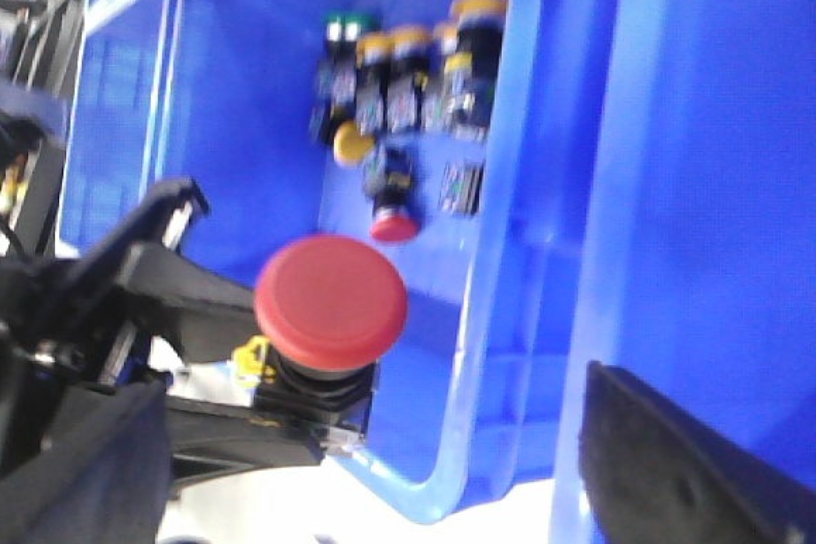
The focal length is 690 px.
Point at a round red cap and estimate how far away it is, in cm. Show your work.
Location: (331, 305)
Edges: (263, 269), (398, 337)
Size in the image = sqrt((398 - 263)^2 + (337 - 269)^2) = 151 px
True size: about 3.7 cm
Distance from the camera = focal length * true size / size in the image = 690 * 3.7 / 151 = 16.9 cm
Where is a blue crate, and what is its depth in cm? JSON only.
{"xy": [470, 396], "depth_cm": 24.1}
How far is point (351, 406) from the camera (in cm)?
19.2
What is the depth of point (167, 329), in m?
0.235
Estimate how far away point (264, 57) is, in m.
0.626
